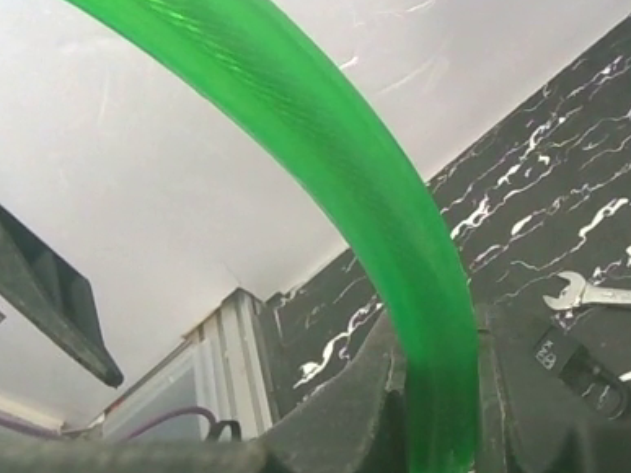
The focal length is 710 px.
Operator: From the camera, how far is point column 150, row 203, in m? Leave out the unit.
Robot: 0.803
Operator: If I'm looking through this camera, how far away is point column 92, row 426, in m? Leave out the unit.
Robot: 0.952
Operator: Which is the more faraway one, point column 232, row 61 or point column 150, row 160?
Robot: point column 150, row 160
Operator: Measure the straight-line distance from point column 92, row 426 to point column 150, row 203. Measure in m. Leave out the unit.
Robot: 0.327
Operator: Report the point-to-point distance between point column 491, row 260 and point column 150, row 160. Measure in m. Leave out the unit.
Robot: 0.367
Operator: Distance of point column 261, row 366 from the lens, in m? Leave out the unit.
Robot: 0.793
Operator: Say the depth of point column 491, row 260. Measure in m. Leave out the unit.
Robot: 0.643
